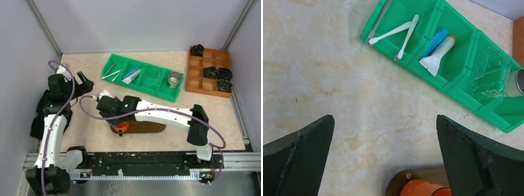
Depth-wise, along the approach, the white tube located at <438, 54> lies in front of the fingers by 0.26 metres.
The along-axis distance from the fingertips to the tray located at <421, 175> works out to 0.03 metres.
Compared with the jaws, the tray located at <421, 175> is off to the right.
